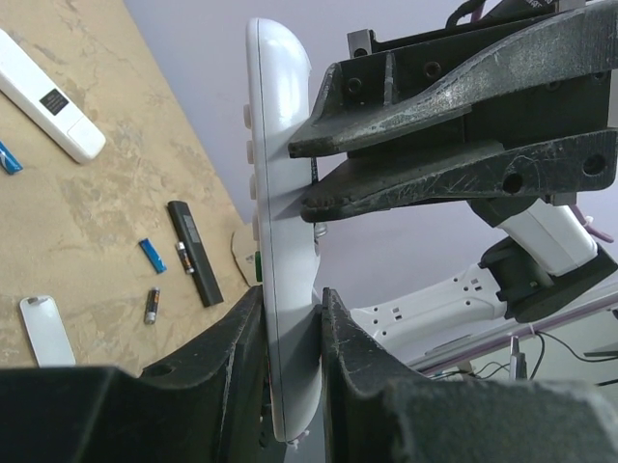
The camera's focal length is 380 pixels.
Estimate the extra distance from the camera to the spot at pixel (230, 83) compared with the spot at pixel (330, 312).
Around 0.614 m.

Estimate the extra distance from the camera to the spot at pixel (65, 257) compared with the spot at pixel (290, 81).
Around 0.219 m.

I want to know how far the spot at pixel (333, 175) is from the camera.
Around 0.123 m.

How far from the camera would you say the spot at pixel (278, 180) is?
Around 0.111 m.

